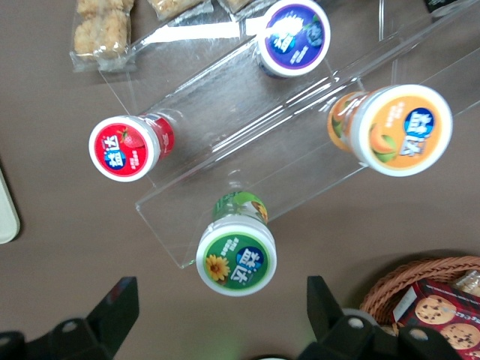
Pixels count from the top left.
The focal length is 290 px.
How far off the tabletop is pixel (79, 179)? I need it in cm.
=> 0.0 cm
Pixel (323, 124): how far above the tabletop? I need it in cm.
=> 14.8 cm
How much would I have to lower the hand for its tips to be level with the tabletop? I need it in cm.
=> 27.1 cm
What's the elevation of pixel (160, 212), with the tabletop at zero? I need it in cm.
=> 15.0 cm
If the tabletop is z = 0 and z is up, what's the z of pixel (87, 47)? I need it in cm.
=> 4.6 cm
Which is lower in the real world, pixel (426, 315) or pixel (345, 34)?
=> pixel (345, 34)
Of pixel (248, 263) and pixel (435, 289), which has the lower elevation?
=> pixel (435, 289)
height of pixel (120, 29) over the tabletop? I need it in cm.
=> 3.9 cm
